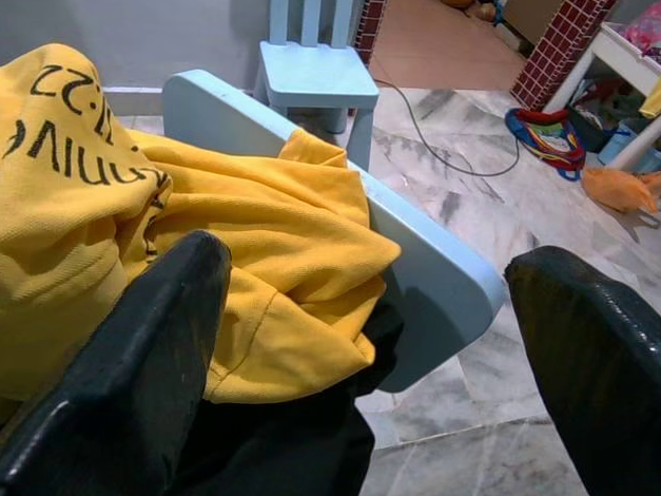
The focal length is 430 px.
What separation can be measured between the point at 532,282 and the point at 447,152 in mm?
1450

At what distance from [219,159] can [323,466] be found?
19.5 centimetres

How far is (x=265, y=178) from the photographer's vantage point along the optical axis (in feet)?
0.921

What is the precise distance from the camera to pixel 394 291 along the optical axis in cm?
35.0

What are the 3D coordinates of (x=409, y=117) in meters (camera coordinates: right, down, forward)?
(0.282, -0.465, 1.529)

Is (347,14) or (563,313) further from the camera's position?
(347,14)

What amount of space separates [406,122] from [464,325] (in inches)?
50.82

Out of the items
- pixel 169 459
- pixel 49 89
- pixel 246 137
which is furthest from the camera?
pixel 246 137

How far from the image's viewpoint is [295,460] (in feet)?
0.779

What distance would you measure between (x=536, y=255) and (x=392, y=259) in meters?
0.157

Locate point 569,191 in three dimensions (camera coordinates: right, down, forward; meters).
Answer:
(0.826, -0.194, 1.472)

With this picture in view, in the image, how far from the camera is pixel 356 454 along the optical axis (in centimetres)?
26.1

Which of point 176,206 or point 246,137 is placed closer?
point 176,206

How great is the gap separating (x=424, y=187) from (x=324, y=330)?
1148 millimetres

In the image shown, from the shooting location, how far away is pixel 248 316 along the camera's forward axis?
0.732 ft

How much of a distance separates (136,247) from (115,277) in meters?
0.021

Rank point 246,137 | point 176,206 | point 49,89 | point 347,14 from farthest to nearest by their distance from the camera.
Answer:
1. point 347,14
2. point 246,137
3. point 176,206
4. point 49,89

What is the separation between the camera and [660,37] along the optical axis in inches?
52.60

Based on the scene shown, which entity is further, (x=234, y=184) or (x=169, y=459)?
(x=234, y=184)

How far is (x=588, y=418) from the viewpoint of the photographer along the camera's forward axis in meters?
0.073

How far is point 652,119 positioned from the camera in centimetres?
140.9

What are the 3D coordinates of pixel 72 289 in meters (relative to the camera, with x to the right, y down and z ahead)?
(-0.109, 0.018, 0.182)

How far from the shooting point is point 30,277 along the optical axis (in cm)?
16.9
